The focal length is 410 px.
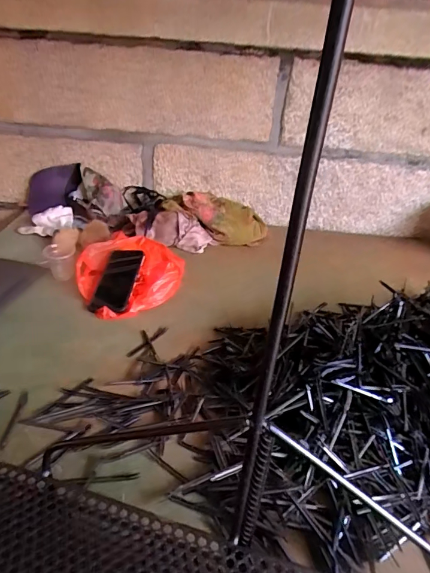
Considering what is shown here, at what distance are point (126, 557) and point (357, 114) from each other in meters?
1.048

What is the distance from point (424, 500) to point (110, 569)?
1.218 ft

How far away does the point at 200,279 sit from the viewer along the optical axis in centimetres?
91.5

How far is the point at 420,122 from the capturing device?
1.028m

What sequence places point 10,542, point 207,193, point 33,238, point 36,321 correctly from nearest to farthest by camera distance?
point 10,542, point 36,321, point 33,238, point 207,193

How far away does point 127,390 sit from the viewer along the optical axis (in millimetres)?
622

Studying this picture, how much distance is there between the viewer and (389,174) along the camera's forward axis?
3.561 feet

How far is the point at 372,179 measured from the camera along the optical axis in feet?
3.597

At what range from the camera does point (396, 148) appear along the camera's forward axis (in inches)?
41.92

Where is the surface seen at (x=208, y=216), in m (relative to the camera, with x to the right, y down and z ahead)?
(-0.017, -0.178, 1.029)

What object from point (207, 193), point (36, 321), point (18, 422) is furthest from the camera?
point (207, 193)

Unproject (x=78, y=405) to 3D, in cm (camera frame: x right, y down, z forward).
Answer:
(-20.0, 17.4, 59.4)

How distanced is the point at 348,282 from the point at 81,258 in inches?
24.21

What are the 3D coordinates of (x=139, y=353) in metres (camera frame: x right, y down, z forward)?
(-0.127, 0.114, 0.689)

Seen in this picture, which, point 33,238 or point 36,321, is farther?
point 33,238

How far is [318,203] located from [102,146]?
0.599m

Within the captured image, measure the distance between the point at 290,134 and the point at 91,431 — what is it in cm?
86.7

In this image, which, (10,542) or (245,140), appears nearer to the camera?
(10,542)

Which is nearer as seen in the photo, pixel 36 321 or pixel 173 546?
pixel 173 546

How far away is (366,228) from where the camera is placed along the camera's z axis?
1.169 metres

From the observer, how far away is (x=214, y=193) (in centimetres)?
114.4

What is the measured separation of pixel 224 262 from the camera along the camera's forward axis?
3.224 feet

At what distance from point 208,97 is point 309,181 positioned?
91.5cm
